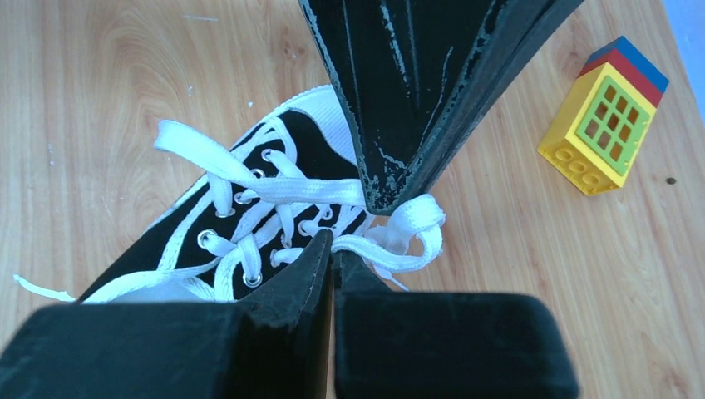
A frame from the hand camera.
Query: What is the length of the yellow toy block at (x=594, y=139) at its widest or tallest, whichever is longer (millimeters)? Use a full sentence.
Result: Taking its longest dimension, the yellow toy block at (x=594, y=139) measures about 101 millimetres.
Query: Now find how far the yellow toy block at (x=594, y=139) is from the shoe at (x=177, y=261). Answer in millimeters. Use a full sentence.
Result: The estimated distance from the yellow toy block at (x=594, y=139) to the shoe at (x=177, y=261) is 311 millimetres.
